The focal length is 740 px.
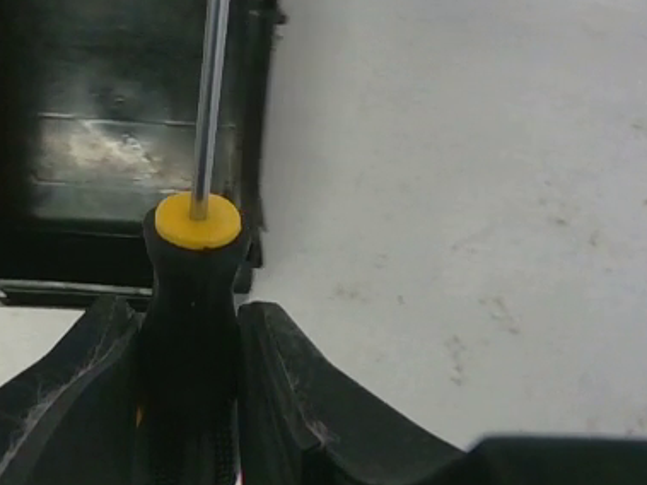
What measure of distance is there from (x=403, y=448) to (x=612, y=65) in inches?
11.99

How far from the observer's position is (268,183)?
34.2 centimetres

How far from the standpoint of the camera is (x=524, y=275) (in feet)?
1.243

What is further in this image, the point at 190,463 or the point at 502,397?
the point at 502,397

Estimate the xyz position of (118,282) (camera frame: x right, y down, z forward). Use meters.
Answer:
(-0.090, 0.018, 0.315)

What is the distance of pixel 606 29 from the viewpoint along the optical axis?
334 mm

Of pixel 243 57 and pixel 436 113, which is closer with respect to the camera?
pixel 243 57

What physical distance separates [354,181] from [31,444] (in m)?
0.286

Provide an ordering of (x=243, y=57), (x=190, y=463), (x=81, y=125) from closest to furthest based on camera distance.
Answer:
(x=190, y=463), (x=243, y=57), (x=81, y=125)

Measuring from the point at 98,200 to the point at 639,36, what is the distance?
24.7 centimetres

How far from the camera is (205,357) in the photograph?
130mm

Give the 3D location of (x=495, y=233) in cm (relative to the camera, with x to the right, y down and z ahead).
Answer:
(7.9, -0.5, 36.7)

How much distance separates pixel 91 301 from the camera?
0.316 m

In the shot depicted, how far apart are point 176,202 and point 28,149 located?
0.721ft

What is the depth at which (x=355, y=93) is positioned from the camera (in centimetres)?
33.0

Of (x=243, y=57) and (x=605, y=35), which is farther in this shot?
(x=605, y=35)

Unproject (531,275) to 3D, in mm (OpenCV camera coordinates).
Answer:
(98, 16, 379)

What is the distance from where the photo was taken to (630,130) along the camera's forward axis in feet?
1.164

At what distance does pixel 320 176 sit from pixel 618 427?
216 mm

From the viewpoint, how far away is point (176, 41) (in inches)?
12.03

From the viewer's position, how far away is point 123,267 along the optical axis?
1.059ft

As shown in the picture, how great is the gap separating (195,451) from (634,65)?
11.15 inches

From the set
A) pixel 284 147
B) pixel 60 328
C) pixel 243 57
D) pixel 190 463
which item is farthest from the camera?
pixel 60 328
